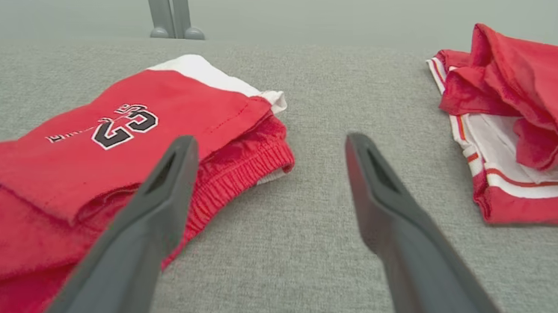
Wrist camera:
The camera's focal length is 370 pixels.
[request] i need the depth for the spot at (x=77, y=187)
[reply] It's 6.3 in away.
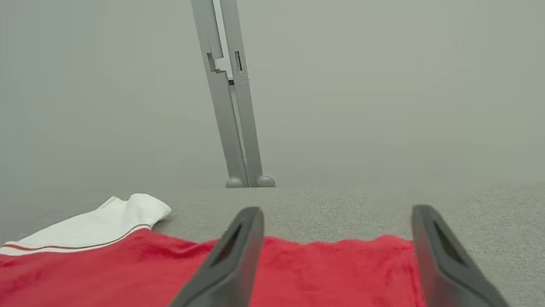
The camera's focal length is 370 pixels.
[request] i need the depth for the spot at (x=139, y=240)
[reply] It's 14.4 in away.
